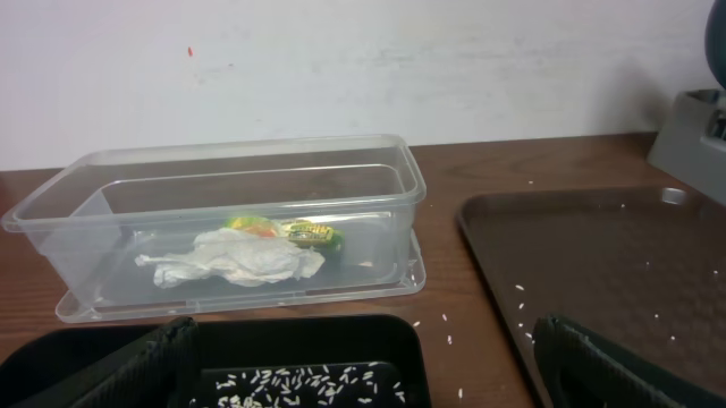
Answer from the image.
Question: how far left-right is the brown tray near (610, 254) relative to the hand
Measure in millimetres. Just the number. Count right as positive.
Answer: 244

Question: How far does the arm still need to advance before the fingertips are even with the brown tray (millimetres)? Just the number.
Answer: 234

